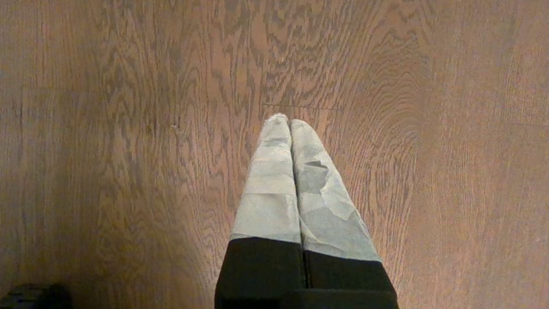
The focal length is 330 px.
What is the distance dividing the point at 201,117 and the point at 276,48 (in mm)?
159

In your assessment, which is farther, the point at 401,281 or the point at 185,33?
the point at 401,281

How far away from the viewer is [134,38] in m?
0.499

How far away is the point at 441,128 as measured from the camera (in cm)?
56.0

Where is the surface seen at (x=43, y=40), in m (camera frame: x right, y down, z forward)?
(-0.357, -0.177, 0.489)

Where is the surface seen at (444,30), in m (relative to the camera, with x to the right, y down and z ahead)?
(0.270, -0.198, 0.537)

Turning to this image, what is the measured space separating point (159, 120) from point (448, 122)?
469mm

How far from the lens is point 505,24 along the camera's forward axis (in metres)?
0.545

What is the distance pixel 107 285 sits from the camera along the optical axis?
0.548 meters

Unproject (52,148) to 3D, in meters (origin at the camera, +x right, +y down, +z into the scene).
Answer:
(-0.356, -0.010, 0.512)

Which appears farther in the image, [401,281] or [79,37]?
[401,281]

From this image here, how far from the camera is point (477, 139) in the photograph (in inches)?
22.34

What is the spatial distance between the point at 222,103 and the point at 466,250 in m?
0.484

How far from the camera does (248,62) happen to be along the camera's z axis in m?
0.517

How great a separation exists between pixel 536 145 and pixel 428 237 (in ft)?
0.773

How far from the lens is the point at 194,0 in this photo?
0.499m

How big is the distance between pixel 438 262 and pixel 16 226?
710 millimetres

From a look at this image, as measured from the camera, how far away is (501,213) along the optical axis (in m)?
0.588

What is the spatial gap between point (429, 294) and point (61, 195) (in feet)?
2.110

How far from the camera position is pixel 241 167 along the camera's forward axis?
21.20 inches

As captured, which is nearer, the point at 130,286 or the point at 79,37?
the point at 79,37
